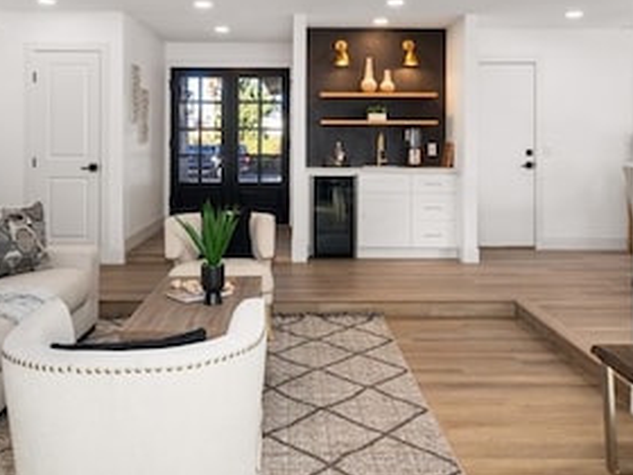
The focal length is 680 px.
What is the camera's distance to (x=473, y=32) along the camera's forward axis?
6.18 meters

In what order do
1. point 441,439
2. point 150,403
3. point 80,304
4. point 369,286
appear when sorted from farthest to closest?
1. point 369,286
2. point 80,304
3. point 441,439
4. point 150,403

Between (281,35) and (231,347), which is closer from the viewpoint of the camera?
(231,347)

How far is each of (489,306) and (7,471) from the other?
11.2ft

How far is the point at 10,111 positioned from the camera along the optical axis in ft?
20.8

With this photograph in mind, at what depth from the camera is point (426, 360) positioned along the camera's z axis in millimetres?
4232

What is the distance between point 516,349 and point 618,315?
0.81m

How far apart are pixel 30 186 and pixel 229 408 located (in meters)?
5.34

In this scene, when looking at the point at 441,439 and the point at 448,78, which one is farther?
the point at 448,78

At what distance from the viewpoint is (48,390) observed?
1717 millimetres

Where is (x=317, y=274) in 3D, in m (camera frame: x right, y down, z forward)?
(0.00, 0.29, 5.95)

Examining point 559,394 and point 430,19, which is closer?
point 559,394

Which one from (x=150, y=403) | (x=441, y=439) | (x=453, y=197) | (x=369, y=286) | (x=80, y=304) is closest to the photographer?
(x=150, y=403)

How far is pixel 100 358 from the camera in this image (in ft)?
5.56

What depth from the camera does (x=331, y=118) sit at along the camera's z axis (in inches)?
278

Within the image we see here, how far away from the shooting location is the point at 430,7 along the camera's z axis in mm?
5743

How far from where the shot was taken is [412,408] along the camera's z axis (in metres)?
3.54

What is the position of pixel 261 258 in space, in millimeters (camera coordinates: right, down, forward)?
(-408, 133, 4961)

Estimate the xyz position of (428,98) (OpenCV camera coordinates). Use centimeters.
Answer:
(116, -147, 698)

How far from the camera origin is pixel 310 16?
20.4 feet

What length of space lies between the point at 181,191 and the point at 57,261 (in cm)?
434

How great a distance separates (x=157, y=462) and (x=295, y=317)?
10.8 ft

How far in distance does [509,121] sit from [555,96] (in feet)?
1.78
